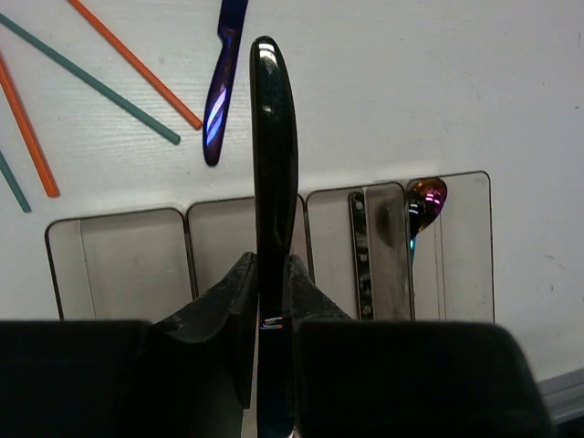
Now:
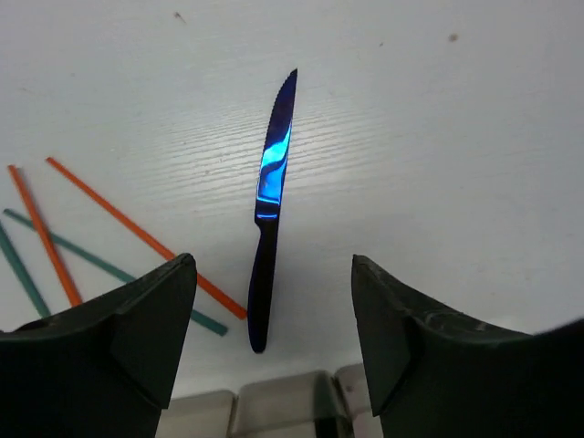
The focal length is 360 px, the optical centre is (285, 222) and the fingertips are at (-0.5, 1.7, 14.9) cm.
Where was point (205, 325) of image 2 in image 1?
[159, 131]
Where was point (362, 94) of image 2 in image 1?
out of view
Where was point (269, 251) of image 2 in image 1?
[229, 64]
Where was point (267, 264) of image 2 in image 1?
[227, 77]
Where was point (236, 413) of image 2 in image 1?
[190, 231]
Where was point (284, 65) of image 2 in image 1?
out of view
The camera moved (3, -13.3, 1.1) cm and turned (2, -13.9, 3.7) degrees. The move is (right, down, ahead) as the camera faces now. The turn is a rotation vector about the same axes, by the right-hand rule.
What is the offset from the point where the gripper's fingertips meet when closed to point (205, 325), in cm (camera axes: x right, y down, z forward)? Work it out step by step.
Match in image 1: (159, 131)
Lens distortion: small
With the camera's turn undone = (159, 131) rotated by (-2, 13.9, -3.7) degrees = (247, 154)
Disparity in y = 154 − 325 = -171 px
Pixels from centre = 154 − 222 = -68 px
Depth = (focal length × move down − pixels from centre × move ahead) / disparity = (360 × (-13.3) − (-68) × 1.1) / (-171) = (-4788 − (-74.8)) / (-171) = -4713.2 / (-171) = 27.6 cm
Right of the camera = (x − centre x) × depth / focal length = (205 − 285) × 27.6 / 360 = -6.1 cm
Down from the camera = (y − centre y) × depth / focal length = (325 − 222) × 27.6 / 360 = 7.9 cm
From the fingertips = (right, down, depth) − fingertips = (-6.1, 7.9, 27.6) − (-0.5, 1.7, 14.9) = (-5.6, 6.2, 12.7) cm
Is that point where the fingertips would close? no
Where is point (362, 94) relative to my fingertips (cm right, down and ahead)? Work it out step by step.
Match in image 1: out of view, so can't triangulate
Depth ≈ 26.9 cm
Right of the camera ≈ 5.9 cm
Down from the camera ≈ -9.6 cm
From the fingertips = (right, down, depth) − fingertips = (5.9, -9.6, 26.9) − (-0.5, 1.7, 14.9) = (6.4, -11.3, 12.0) cm
Is that point where the fingertips would close? no
